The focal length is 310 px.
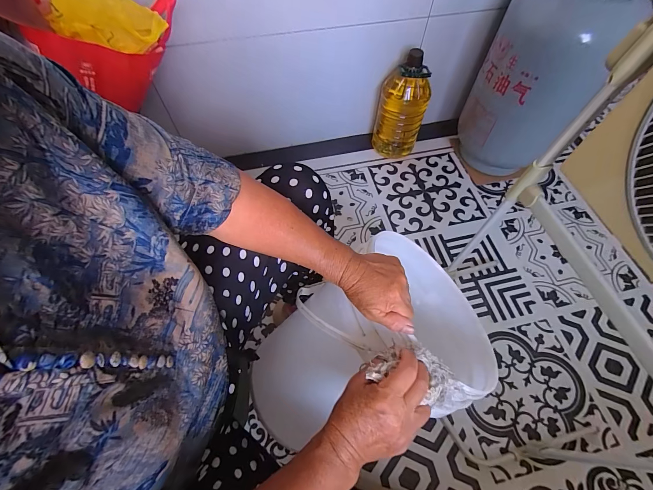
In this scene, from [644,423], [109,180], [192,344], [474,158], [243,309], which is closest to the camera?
[109,180]

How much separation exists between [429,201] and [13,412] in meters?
1.071

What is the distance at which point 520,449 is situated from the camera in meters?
0.698

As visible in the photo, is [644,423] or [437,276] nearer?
[437,276]

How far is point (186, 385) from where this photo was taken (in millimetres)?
318

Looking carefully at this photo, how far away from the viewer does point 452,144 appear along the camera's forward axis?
1.201 metres

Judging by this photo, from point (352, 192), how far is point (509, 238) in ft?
1.752

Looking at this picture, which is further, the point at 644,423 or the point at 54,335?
the point at 644,423

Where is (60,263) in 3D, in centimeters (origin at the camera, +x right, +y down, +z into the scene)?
(-18.3, 1.3, 21.2)

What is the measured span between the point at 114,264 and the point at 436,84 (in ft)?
3.836

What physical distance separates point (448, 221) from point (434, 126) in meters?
0.462

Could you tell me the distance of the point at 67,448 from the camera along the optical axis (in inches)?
8.26

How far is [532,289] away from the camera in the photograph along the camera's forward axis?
914 millimetres

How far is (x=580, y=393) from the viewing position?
2.539 ft

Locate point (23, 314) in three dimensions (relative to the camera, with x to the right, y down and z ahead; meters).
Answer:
(-0.179, 0.041, 0.183)

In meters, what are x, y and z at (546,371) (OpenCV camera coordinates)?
(0.574, 0.330, 0.803)

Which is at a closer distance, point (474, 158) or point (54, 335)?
point (54, 335)

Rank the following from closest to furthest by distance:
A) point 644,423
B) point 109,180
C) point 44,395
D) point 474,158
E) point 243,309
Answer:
point 44,395 < point 109,180 < point 243,309 < point 644,423 < point 474,158

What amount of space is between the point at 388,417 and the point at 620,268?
105.0cm

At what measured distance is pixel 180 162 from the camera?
0.973 ft

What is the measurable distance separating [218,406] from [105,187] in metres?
0.295

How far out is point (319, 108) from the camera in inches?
44.71

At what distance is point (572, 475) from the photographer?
69.5 centimetres
